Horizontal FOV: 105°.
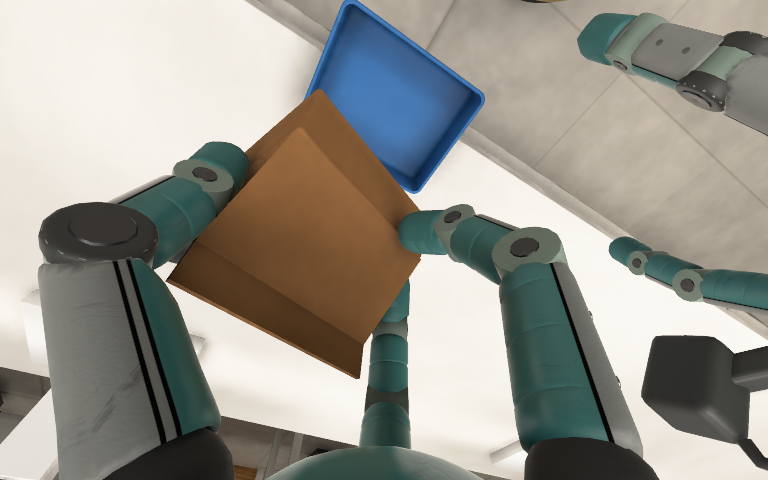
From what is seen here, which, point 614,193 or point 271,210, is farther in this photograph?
point 614,193

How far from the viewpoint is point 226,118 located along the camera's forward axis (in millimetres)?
352

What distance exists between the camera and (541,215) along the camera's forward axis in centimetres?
43.5

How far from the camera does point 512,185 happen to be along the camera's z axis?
40.6 cm

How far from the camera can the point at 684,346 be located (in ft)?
0.308

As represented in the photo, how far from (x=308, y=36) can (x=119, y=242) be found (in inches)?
14.01

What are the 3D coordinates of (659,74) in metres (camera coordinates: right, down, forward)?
(0.104, -0.062, 0.112)

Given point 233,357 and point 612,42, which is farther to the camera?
point 233,357

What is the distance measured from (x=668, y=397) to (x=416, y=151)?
0.328 meters

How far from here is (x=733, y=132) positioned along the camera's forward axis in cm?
111.8

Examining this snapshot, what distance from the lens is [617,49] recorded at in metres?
0.122

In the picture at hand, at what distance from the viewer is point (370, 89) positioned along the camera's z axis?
1.087 ft

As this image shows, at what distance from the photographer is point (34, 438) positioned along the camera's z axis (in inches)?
17.27

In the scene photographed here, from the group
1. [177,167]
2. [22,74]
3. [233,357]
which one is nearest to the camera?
[177,167]

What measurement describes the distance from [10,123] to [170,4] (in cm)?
26.0

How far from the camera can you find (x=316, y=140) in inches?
4.07

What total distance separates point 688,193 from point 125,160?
185.5 cm

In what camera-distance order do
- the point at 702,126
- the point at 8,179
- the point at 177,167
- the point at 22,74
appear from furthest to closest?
the point at 702,126 > the point at 8,179 > the point at 22,74 > the point at 177,167

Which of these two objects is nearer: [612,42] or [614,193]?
[612,42]

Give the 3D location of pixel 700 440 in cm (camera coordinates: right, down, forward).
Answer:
(97.6, 61.8, 91.9)

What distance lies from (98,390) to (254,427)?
10.398 ft

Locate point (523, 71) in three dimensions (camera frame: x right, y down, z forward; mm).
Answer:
(465, -562, 994)
